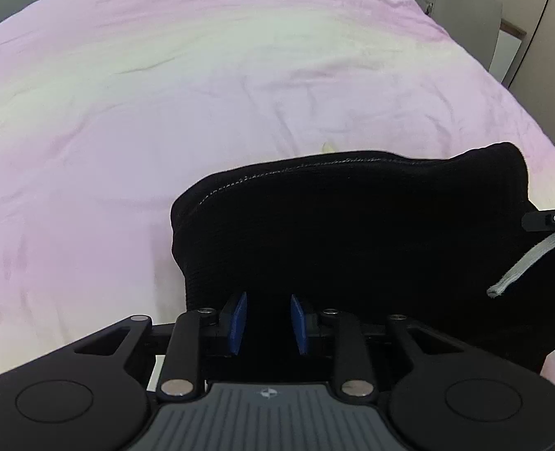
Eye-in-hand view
Question: In three-dimensional space, how far apart are the pale pink sheet at pixel x=185, y=86 and the spot at pixel x=41, y=220, in millimeters? Answer in a sentence. If something is missing from the image, reply 'missing'.
Answer: The actual distance between the pale pink sheet at pixel x=185, y=86 and the spot at pixel x=41, y=220 is close to 218 millimeters.

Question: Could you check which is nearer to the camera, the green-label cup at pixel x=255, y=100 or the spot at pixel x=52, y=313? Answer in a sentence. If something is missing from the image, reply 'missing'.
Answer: missing

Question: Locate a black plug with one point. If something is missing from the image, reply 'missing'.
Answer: missing

